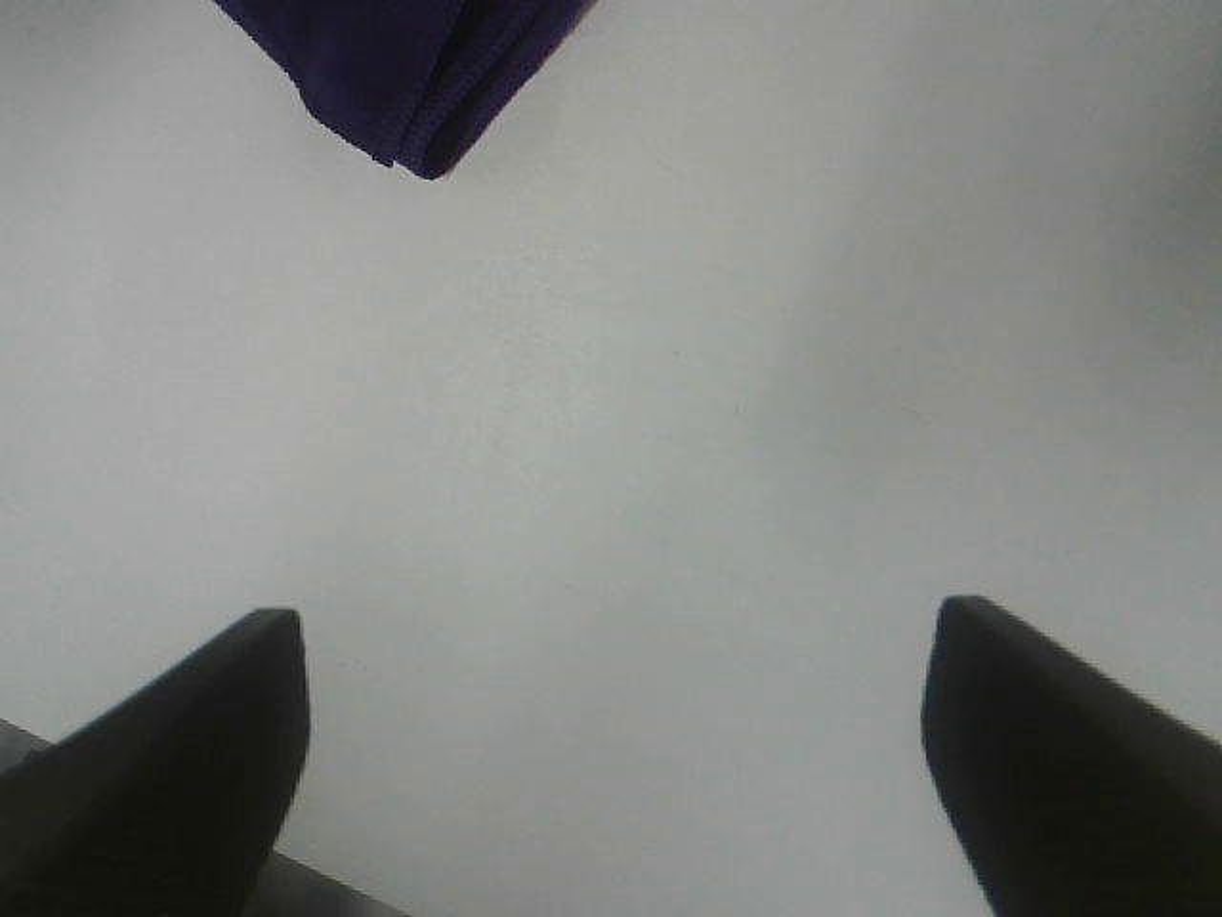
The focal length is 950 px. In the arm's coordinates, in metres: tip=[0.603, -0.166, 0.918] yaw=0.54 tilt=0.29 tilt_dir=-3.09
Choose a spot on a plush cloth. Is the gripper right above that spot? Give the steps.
Plush cloth: at (409, 77)
Going straight down, the gripper lands at: (746, 401)
Error right in the image ≈ -0.082 m
Error up in the image ≈ 0.087 m
Image right, in the arm's axes = (cos(yaw), sin(yaw)) = (cos(0.54), sin(0.54)) = (0.858, 0.514)
Image up, in the arm's axes = (-sin(yaw), cos(yaw)) = (-0.514, 0.858)
Move = error right × image right + error up × image up = -0.082 × (0.858, 0.514) + 0.087 × (-0.514, 0.858) = (-0.115, 0.032) m
New position = tip + move = (0.603, -0.166) + (-0.115, 0.032) = (0.488, -0.134) m
Length of the move = √((-0.115)² + 0.032²) = 0.119 m
Lined up (within 0.02 m)? 0.119 ≥ 0.02, so no
